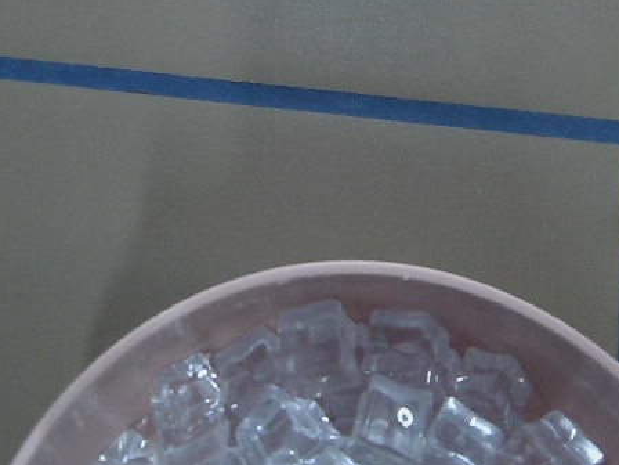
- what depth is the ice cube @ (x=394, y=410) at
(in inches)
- Approximately 7.9in.
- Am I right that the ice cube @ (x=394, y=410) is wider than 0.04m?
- no
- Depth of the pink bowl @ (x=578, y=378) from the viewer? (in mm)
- About 180mm from the camera.
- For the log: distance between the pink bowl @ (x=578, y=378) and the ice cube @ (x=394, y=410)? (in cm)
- I'd say 5.6cm.
